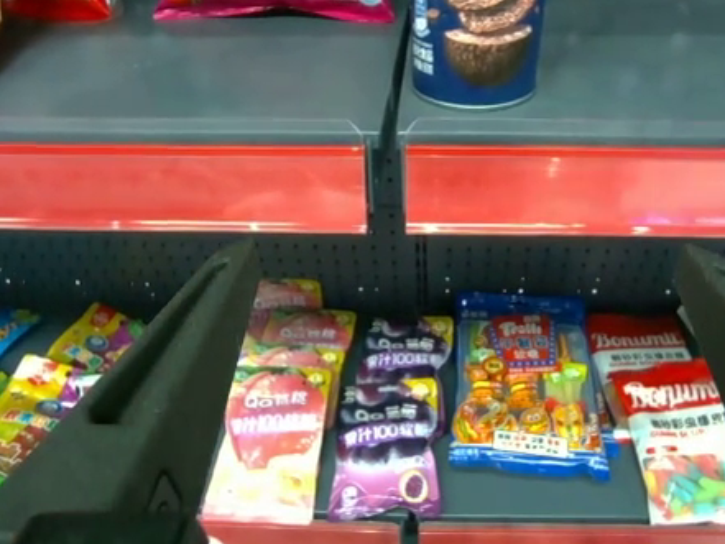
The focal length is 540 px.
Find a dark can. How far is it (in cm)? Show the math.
Location: (475, 15)
Edge pixels: (411, 44), (538, 44)
Apparent size = 538 - 411 = 127 px
Actual size ≈ 6.0 cm
Depth = focal length × actual size / apparent size = 540 × 6.0 / 127 = 25.5 cm
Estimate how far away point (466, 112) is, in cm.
26.1
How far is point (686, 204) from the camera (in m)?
0.244
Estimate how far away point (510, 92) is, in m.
0.261
